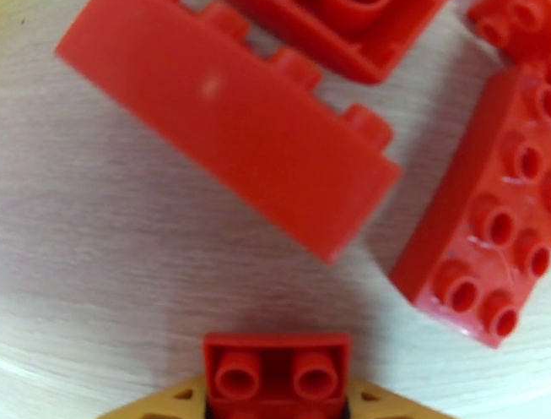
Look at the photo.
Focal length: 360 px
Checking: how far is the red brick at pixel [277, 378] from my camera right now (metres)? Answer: 0.075 meters
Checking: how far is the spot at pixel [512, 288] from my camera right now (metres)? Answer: 0.067 meters
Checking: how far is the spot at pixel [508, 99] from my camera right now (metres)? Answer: 0.065 meters
